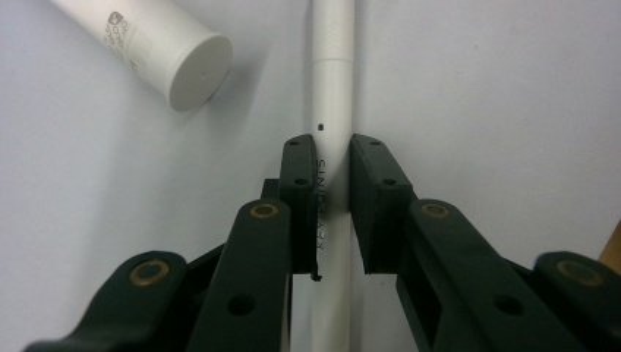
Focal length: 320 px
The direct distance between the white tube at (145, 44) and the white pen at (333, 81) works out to 2.1 in.
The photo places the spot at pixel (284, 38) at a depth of 4.2 in.
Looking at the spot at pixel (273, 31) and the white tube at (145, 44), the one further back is the spot at pixel (273, 31).
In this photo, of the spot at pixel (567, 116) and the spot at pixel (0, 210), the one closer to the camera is the spot at pixel (567, 116).
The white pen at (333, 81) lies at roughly 3.4 in from the camera.
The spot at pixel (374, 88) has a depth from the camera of 4.2 in.
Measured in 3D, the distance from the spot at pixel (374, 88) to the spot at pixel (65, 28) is 4.4 in.
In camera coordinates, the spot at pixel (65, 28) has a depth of 4.4 in.
